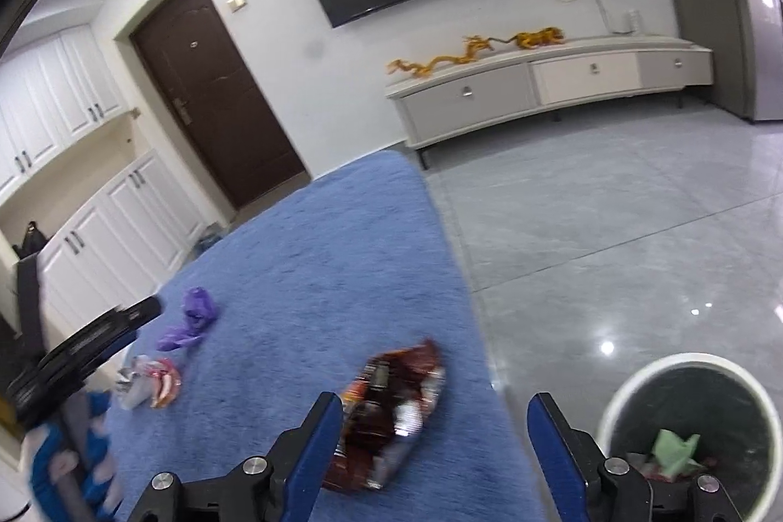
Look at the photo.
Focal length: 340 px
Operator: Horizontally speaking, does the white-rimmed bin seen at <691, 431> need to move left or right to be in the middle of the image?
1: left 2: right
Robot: 1
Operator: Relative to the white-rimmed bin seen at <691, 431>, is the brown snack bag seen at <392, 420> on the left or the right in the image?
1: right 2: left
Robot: 2
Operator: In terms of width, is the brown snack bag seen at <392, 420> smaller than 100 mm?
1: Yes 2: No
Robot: 1
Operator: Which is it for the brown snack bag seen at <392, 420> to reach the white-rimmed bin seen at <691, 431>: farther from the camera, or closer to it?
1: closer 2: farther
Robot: 2
